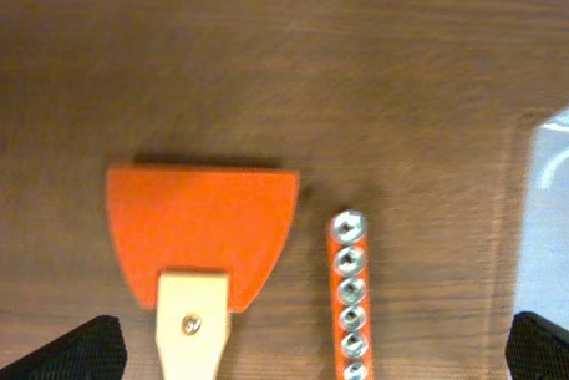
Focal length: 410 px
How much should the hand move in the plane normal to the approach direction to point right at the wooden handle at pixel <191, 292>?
You'd move 6.2 cm to the left and 6.0 cm down.
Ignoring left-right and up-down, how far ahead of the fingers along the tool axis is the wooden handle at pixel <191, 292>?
About 8.7 cm, forward only.
